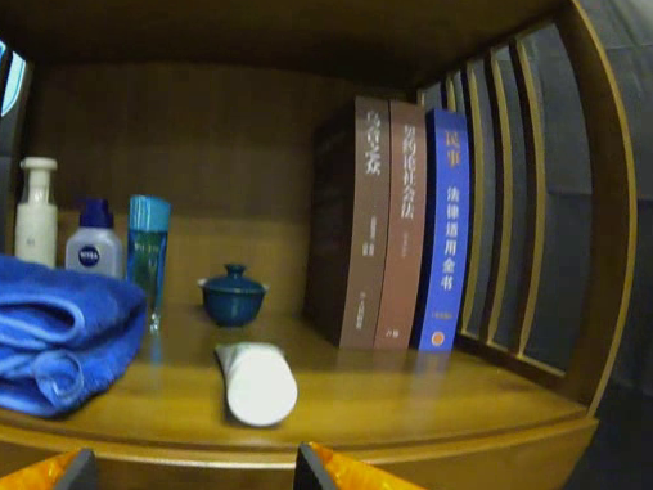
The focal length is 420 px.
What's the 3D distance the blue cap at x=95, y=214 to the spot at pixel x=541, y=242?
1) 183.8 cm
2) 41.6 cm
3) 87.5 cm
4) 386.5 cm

2

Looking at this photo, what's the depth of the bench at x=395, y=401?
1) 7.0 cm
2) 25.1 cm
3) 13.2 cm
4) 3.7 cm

2

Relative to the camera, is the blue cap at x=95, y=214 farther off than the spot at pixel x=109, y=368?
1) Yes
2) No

1

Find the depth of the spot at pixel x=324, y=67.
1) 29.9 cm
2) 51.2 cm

2

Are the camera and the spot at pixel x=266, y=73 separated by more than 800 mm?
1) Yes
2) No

2

